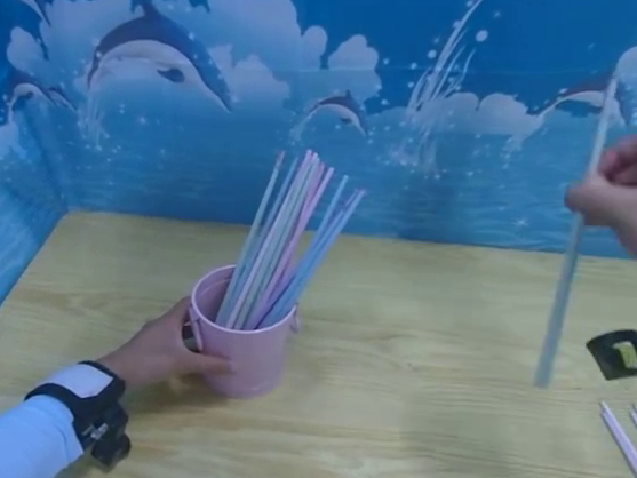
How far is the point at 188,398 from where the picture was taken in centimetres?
50.5

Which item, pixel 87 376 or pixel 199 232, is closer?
pixel 87 376

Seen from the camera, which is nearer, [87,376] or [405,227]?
[87,376]

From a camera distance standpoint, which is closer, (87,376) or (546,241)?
(87,376)

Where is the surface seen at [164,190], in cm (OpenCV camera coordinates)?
(-20.2, -7.3, 70.9)

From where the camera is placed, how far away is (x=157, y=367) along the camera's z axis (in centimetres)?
44.2

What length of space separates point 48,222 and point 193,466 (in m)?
0.431

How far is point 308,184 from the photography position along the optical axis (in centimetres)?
47.9

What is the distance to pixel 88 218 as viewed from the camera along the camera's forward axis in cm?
73.2

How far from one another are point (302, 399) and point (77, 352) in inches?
9.69

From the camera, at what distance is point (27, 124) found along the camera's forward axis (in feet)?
1.972

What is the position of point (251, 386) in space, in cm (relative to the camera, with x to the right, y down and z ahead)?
(-6.2, 15.6, 50.6)

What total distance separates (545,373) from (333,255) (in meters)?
0.319

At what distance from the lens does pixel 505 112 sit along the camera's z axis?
59.8 centimetres

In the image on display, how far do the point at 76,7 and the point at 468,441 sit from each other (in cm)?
57.5

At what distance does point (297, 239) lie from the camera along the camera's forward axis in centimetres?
48.5

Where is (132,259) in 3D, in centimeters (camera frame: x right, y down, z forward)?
(-24.7, 2.7, 70.2)

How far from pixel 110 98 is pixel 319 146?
0.786ft

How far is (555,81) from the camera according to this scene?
57.3 cm

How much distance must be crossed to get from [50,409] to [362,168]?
445mm

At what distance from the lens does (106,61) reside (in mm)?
562
